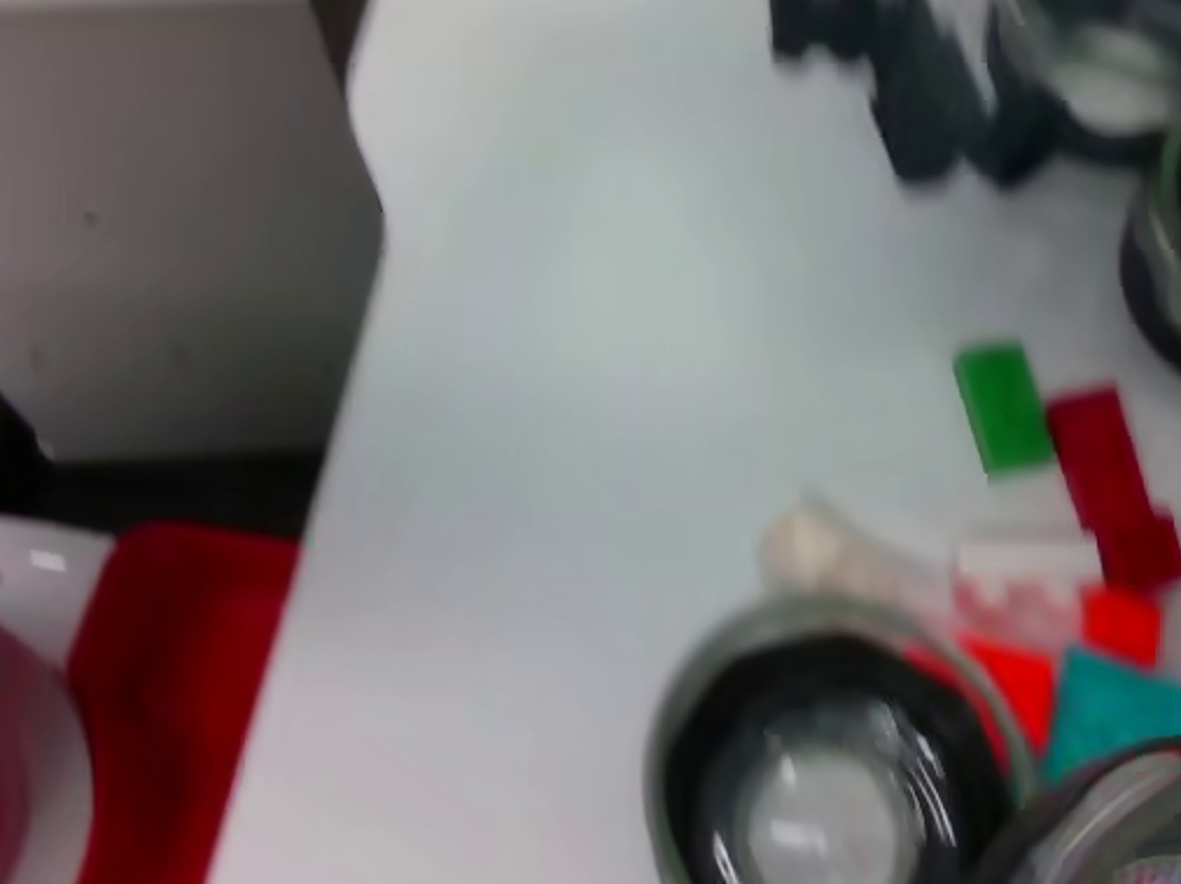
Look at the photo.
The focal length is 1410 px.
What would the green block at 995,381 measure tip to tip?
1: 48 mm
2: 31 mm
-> 2
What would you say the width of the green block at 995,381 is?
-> 18 mm
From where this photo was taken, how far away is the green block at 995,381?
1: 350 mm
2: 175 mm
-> 1
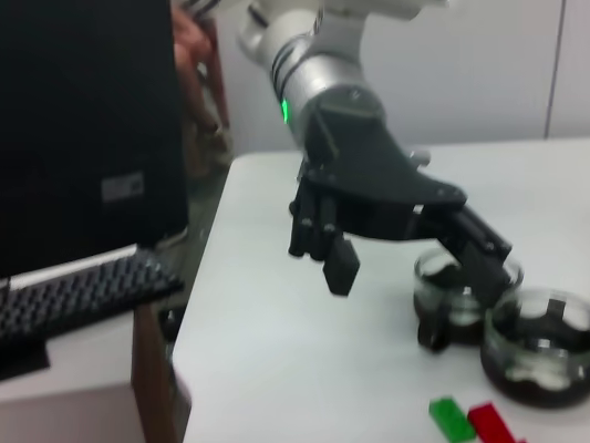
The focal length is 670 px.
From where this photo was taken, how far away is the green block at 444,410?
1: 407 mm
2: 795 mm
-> 1
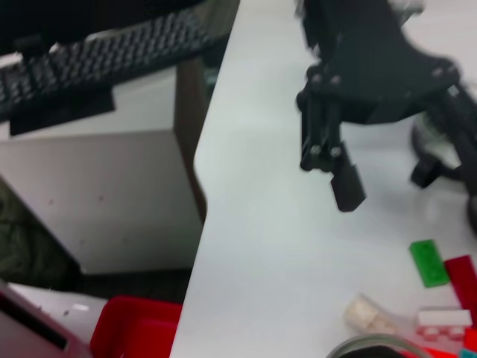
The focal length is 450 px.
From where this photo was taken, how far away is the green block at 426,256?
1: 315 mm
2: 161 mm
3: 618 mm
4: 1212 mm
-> 1
